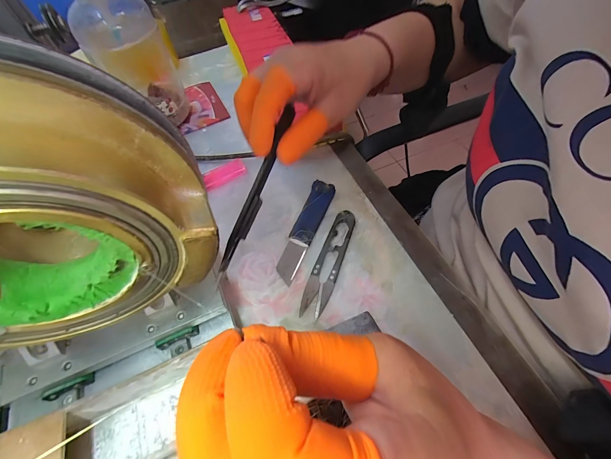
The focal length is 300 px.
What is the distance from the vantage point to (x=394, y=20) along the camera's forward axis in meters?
0.255

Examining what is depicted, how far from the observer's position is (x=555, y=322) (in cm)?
18.3

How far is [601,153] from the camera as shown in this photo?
5.64 inches

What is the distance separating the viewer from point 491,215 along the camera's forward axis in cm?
21.7

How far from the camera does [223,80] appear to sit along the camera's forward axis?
1.381 ft

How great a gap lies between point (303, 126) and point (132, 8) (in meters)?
0.231

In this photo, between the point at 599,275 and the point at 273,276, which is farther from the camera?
the point at 273,276

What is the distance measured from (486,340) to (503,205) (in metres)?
0.100

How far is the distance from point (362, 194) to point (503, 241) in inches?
5.07

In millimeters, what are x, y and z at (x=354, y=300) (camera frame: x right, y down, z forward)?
(40, 58, 240)

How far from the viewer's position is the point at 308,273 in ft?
0.835

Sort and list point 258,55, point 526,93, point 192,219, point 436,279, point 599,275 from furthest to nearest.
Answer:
point 258,55 > point 436,279 > point 526,93 > point 599,275 > point 192,219

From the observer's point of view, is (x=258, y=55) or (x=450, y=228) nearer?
(x=450, y=228)

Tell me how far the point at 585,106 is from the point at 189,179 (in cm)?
19.0

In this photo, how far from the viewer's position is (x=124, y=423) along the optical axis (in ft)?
0.597

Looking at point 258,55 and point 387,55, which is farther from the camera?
point 258,55

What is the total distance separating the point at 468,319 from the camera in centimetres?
22.8

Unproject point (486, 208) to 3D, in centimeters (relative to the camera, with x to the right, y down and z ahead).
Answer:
(13.4, -1.6, 21.9)

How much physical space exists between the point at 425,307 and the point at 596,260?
0.110 meters

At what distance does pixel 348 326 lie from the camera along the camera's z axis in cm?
22.6

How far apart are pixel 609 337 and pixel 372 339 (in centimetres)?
13.6

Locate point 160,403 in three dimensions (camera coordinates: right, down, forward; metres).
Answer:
(-0.092, 0.110, 0.187)

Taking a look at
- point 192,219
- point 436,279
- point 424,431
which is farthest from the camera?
point 436,279
